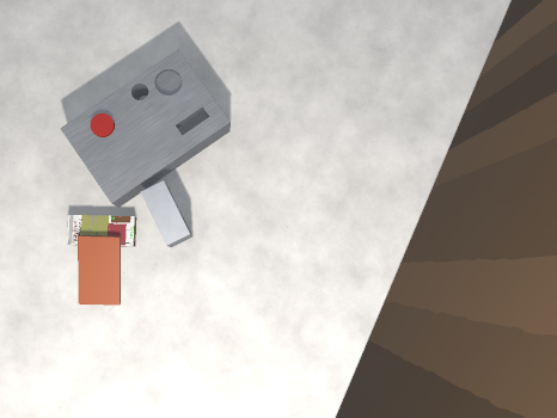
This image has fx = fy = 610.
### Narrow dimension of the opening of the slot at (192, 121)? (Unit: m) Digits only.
0.02

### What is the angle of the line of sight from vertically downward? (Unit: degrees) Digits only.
7

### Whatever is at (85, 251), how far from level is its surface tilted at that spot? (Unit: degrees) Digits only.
14

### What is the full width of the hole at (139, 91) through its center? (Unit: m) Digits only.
0.03

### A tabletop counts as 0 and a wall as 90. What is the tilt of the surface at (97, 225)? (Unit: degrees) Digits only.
0

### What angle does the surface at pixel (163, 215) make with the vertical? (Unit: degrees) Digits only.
90

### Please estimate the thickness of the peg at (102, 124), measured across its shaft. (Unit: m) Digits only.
0.04

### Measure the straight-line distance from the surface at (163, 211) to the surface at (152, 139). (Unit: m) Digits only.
0.11

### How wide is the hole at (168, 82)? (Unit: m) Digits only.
0.04

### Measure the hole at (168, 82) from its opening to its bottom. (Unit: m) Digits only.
0.01

